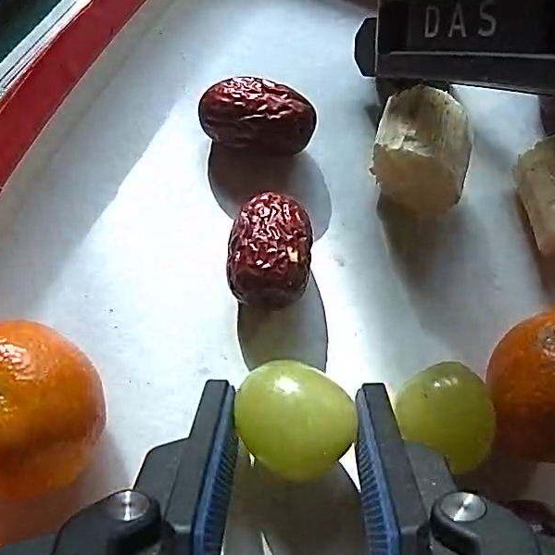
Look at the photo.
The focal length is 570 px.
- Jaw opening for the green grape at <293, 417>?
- 2.6 cm
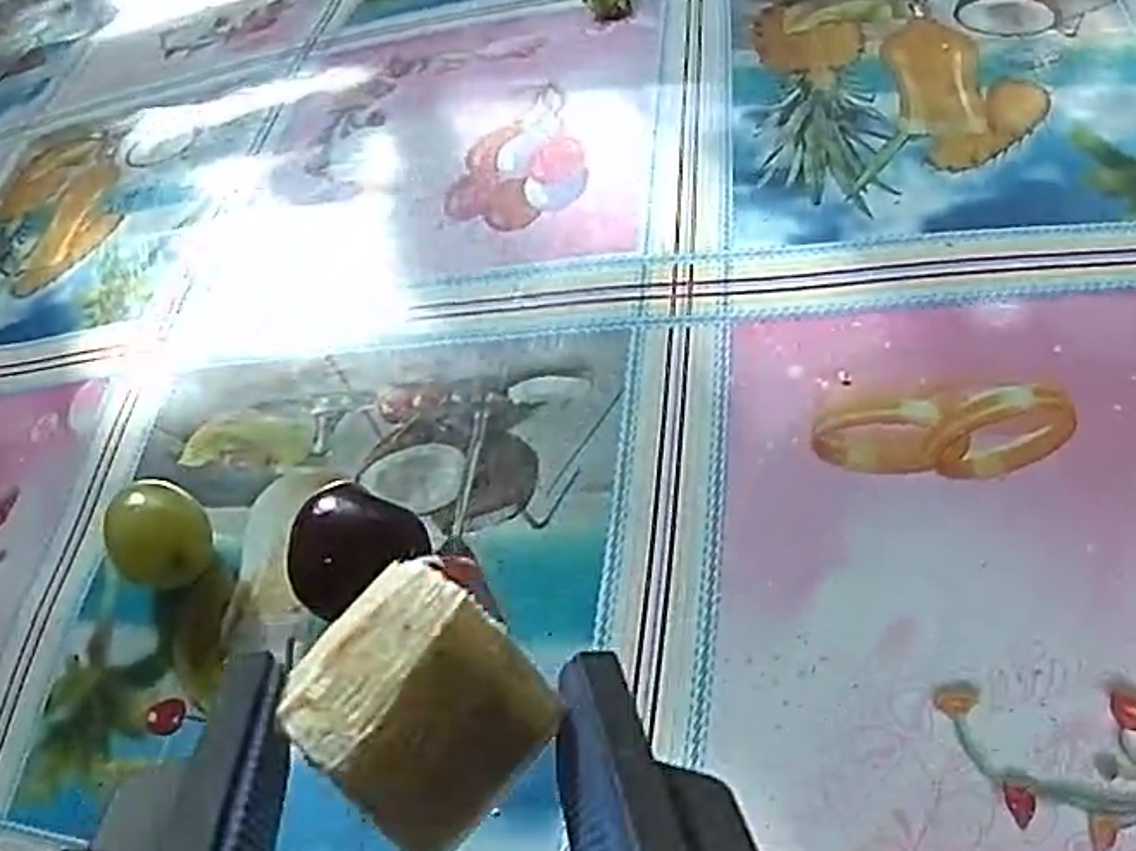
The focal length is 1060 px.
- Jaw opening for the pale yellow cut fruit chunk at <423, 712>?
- 2.6 cm
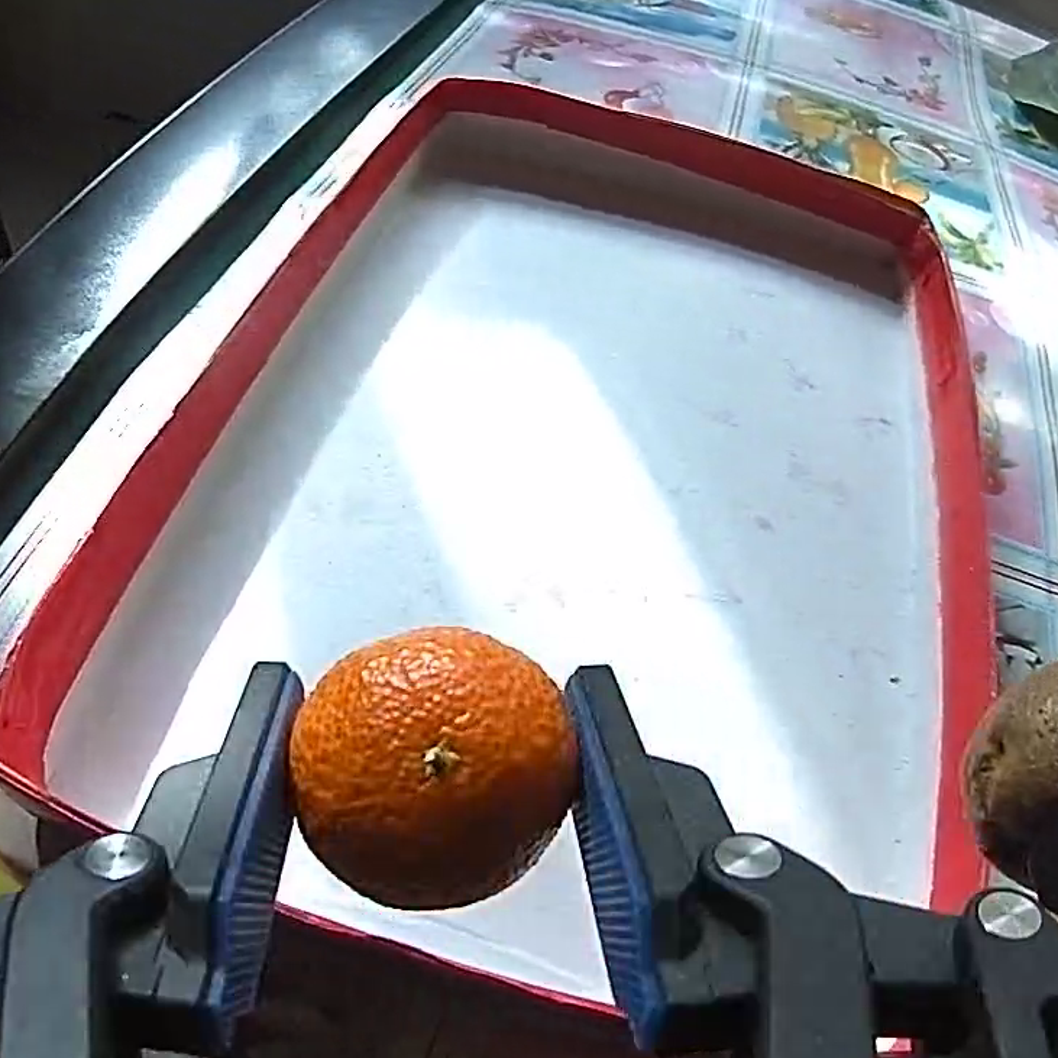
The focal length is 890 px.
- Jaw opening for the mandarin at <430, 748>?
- 3.5 cm
